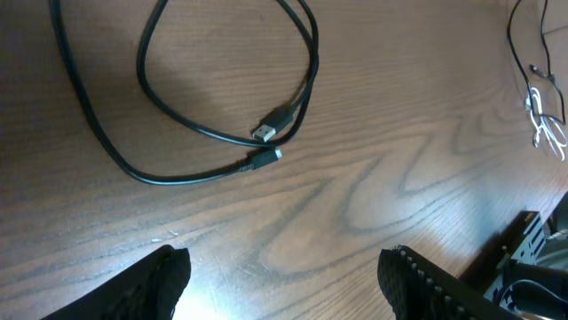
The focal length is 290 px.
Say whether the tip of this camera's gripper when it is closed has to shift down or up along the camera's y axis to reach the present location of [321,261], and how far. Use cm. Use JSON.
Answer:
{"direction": "down", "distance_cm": 5.3}

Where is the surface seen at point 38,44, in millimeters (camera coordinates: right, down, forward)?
(-130, -60, 149)

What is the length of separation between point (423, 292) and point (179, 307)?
6.13 inches

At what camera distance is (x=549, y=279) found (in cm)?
36.3

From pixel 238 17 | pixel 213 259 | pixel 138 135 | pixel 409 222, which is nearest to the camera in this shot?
pixel 138 135

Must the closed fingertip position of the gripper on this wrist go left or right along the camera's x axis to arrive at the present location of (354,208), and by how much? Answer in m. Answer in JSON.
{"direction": "right", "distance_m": 0.066}

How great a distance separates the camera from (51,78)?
151mm

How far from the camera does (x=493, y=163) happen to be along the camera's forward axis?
0.470 metres

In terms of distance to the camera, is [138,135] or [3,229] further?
[138,135]

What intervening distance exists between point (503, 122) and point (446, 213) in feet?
0.865

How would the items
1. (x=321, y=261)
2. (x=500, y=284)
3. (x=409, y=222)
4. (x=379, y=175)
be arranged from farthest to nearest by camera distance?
(x=500, y=284)
(x=409, y=222)
(x=379, y=175)
(x=321, y=261)

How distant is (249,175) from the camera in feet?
0.702

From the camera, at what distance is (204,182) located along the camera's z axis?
0.194 meters

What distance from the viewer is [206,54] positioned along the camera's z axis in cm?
20.2

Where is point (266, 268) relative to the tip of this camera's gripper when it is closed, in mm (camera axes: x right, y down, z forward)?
(-14, 47, 121)

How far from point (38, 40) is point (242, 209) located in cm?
15.1

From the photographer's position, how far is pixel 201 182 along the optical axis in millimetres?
194

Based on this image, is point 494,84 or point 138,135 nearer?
point 138,135

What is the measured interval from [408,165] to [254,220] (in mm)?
206

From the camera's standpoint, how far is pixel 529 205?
21.72 inches

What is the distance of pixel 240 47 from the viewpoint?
0.716 ft

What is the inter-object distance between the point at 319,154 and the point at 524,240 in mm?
412

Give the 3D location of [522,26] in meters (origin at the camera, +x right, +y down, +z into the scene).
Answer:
(0.507, -0.288, 0.613)

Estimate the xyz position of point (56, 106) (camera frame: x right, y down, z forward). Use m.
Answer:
(-0.122, -0.029, 0.152)

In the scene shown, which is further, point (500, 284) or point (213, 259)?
point (500, 284)

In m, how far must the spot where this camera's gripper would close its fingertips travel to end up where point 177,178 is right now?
0.115

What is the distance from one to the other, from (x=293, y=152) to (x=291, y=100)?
0.043 m
